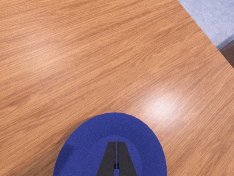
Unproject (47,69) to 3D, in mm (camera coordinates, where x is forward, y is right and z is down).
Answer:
(217, -125, -34)

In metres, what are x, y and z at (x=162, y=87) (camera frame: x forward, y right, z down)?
(0.261, 0.099, -0.001)

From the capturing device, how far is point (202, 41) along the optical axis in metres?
0.332

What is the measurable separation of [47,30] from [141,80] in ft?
0.700

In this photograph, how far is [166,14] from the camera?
330 millimetres

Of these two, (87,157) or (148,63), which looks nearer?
(87,157)

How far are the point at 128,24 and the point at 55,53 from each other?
17.8cm

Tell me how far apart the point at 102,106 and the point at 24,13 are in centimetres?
23.8

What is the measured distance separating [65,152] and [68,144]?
0.011 metres

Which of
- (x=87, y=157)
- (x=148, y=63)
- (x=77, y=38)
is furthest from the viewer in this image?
(x=148, y=63)

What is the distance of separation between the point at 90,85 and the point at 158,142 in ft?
0.508

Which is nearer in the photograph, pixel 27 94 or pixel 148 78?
pixel 27 94

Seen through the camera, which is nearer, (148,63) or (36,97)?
(36,97)

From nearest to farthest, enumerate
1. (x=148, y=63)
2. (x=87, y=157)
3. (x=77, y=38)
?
1. (x=87, y=157)
2. (x=77, y=38)
3. (x=148, y=63)

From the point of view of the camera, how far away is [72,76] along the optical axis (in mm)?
223

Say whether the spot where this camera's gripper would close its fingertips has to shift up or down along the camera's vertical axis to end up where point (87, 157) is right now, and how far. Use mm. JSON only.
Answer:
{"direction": "down", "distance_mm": 49}

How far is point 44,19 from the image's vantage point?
243 millimetres

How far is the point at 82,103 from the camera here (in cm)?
21.4

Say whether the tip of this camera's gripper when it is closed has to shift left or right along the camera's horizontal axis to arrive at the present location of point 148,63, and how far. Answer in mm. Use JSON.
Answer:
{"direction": "right", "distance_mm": 71}

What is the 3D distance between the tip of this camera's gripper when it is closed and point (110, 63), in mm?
165

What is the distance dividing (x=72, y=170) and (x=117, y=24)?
29.4 centimetres

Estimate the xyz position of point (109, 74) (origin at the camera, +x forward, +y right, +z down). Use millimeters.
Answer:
(241, -14, -27)

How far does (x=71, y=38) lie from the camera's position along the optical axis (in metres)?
0.244

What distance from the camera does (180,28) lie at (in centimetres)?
32.7

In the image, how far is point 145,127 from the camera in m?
0.209

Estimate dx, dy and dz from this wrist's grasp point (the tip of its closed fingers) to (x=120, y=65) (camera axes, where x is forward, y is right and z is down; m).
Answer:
(0.125, 0.007, -0.105)

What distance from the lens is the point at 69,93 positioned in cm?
21.4
